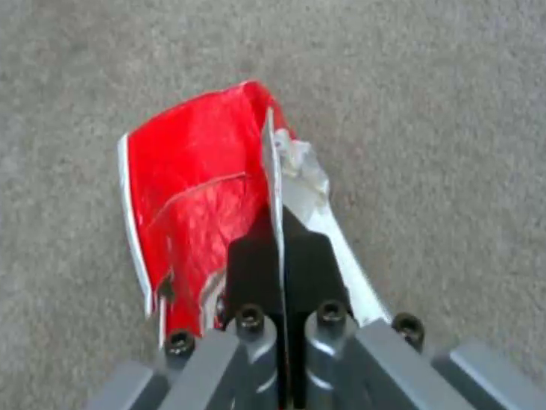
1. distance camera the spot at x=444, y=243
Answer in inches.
Somewhere near 7.0 inches.
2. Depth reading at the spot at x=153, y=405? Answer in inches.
Its depth is about 2.8 inches.
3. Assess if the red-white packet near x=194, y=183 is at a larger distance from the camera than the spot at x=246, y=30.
no
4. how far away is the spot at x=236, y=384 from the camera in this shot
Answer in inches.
I'd estimate 3.2 inches.
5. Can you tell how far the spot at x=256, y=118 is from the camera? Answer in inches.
5.4 inches from the camera.
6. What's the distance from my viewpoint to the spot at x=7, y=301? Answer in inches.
It's 5.8 inches away.
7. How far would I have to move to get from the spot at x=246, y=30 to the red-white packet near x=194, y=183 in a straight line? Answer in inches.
3.6 inches
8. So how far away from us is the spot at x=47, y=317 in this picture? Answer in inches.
The depth is 5.8 inches.
